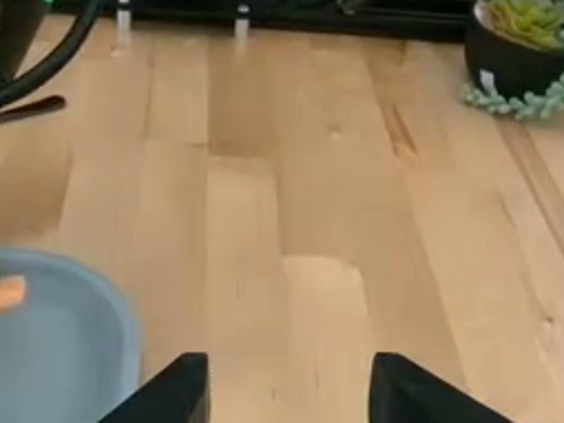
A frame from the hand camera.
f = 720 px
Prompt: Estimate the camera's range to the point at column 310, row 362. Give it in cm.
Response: 39.6 cm

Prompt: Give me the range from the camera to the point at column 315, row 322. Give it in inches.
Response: 16.5 in

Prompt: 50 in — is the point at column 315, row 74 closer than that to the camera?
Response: yes

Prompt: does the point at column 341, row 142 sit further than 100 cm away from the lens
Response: no

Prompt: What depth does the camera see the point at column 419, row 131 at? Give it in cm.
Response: 60.1 cm

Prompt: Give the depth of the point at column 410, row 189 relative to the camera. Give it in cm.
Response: 53.7 cm

